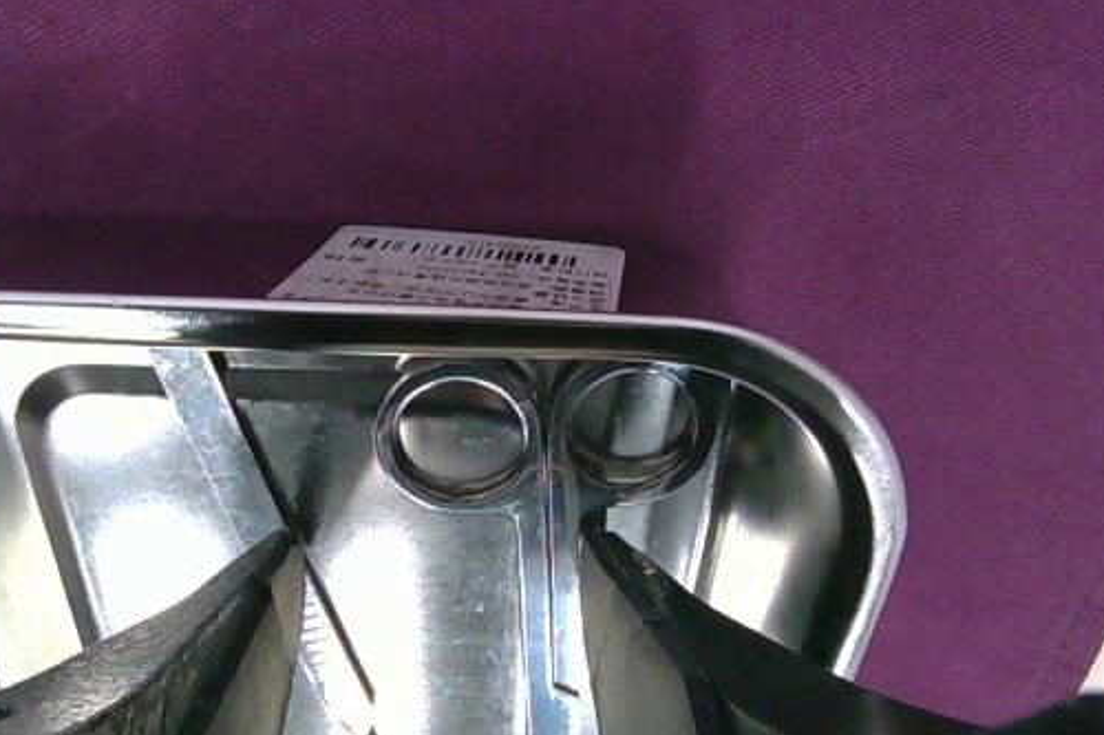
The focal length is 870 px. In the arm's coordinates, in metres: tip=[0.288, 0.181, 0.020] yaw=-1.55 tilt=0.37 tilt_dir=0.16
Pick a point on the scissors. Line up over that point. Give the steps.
Scissors: pixel (570, 471)
Where the gripper would land: (445, 530)
Error right in the picture ≈ 0.021 m
Error up in the picture ≈ 0.015 m
Picture right, in the arm's axes = (cos(yaw), sin(yaw)) = (cos(-1.55), sin(-1.55)) = (0.021, -1.000)
Picture up, in the arm's axes = (-sin(yaw), cos(yaw)) = (1.000, 0.021)
Move = error right · picture right + error up · picture up = 0.021 · (0.021, -1.000) + 0.015 · (1.000, 0.021) = (0.015, -0.021) m
Goal = tip + move = (0.288, 0.181) + (0.015, -0.021) = (0.303, 0.160) m
Distance to move = √(0.015² + (-0.021)²) = 0.026 m
Already lined up (within 0.02 m)? 0.026 ≥ 0.02, so no
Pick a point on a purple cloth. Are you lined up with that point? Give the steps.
Purple cloth: pixel (860, 120)
Where the gripper would land: (445, 530)
Error right in the picture ≈ 0.054 m
Error up in the picture ≈ 0.071 m
Picture right, in the arm's axes = (cos(yaw), sin(yaw)) = (cos(-1.55), sin(-1.55)) = (0.021, -1.000)
Picture up, in the arm's axes = (-sin(yaw), cos(yaw)) = (1.000, 0.021)
Move = error right · picture right + error up · picture up = 0.054 · (0.021, -1.000) + 0.071 · (1.000, 0.021) = (0.072, -0.053) m
Goal = tip + move = (0.288, 0.181) + (0.072, -0.053) = (0.360, 0.128) m
Distance to move = √(0.072² + (-0.053)²) = 0.089 m
Lined up (within 0.02 m)? 0.089 ≥ 0.02, so no
